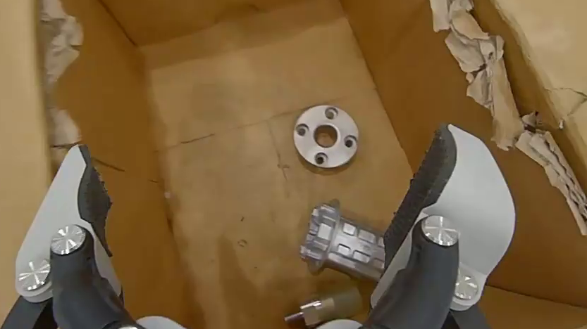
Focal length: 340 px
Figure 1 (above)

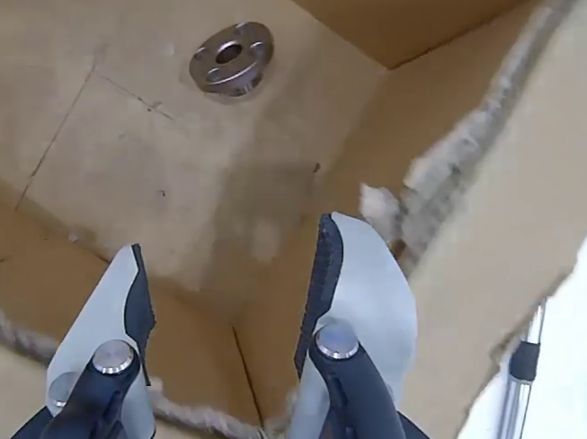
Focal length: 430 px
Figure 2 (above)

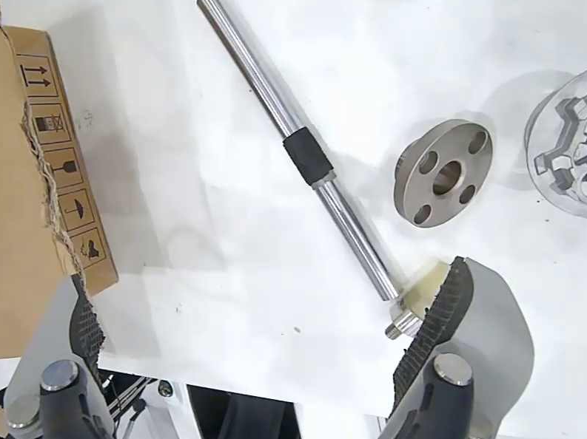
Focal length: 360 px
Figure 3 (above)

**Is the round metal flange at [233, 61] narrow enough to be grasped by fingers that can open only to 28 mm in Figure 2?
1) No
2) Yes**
1

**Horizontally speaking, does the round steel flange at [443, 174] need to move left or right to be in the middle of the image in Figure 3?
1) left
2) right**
1

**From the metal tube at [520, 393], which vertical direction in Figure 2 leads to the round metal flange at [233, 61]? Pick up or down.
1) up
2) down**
1

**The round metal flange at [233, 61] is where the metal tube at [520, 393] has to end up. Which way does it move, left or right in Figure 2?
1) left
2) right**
1

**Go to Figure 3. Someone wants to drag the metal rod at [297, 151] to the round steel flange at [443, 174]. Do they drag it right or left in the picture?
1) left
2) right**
2

